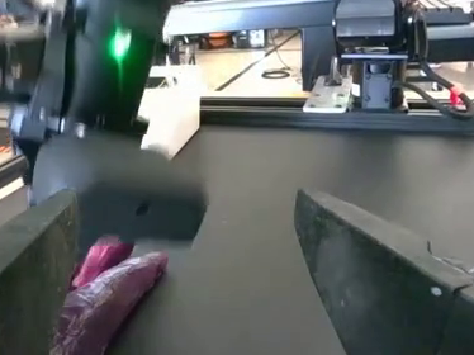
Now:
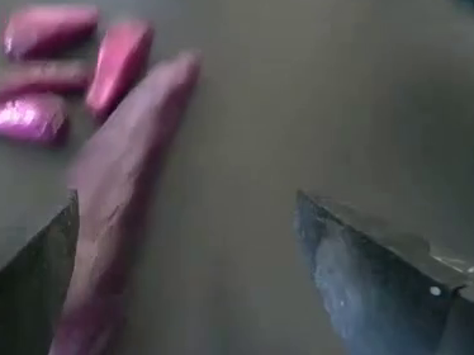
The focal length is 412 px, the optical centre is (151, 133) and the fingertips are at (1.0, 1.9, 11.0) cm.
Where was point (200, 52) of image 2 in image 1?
[166, 255]
